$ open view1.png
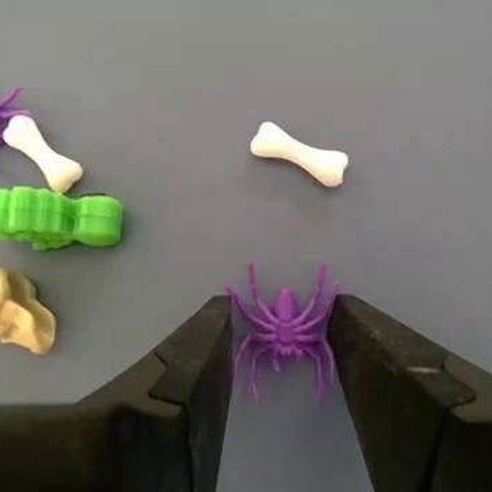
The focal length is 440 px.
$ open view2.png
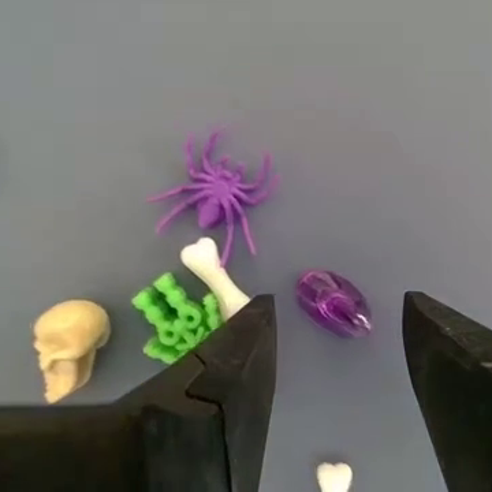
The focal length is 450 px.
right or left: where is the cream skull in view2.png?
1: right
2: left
2: left
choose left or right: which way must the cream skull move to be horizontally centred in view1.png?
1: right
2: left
1: right
